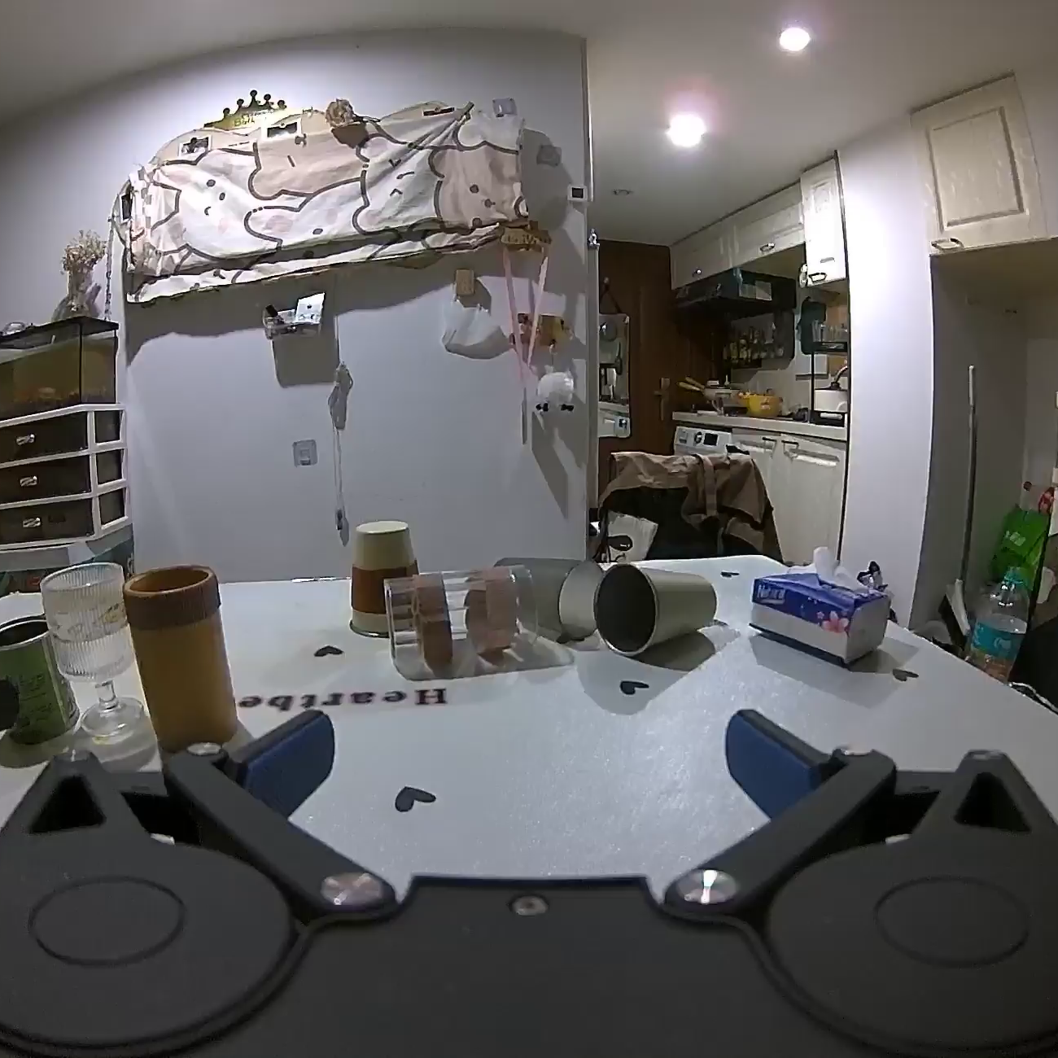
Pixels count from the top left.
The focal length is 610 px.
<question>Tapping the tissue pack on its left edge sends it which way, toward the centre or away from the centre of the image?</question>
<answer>away from the centre</answer>
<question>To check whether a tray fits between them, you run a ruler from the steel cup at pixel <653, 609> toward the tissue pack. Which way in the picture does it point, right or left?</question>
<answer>right</answer>
